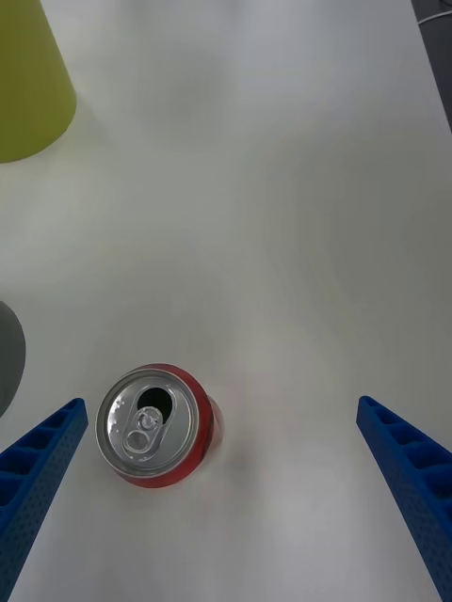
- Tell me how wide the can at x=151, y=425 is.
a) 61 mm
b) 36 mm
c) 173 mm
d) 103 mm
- a
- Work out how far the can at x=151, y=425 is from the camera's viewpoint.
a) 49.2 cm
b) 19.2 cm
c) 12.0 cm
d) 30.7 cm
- b
